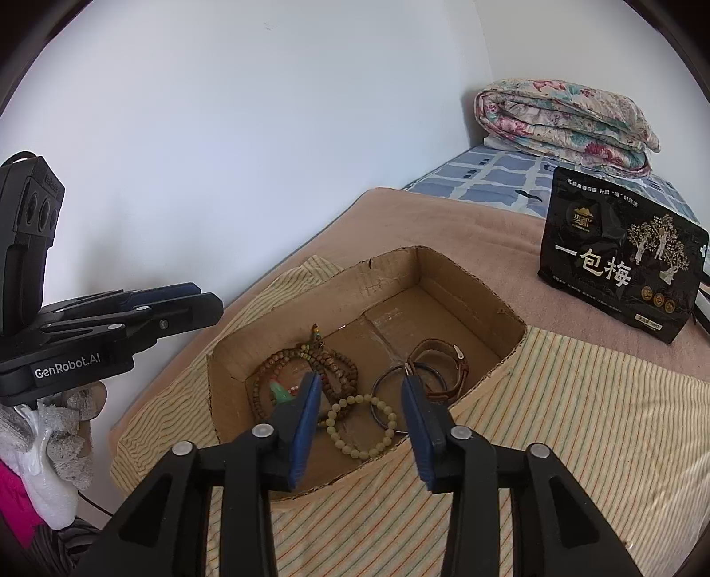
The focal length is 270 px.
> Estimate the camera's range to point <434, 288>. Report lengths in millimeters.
Its depth is about 306 mm.
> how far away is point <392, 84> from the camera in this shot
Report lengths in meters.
Point <392, 84> sits about 0.503 m away.
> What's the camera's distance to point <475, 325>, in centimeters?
26.0 cm.
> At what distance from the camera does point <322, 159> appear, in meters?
Its depth is about 0.467 m.
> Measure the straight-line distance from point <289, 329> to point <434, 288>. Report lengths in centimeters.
Estimated: 16.9 cm.
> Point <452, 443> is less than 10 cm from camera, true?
yes
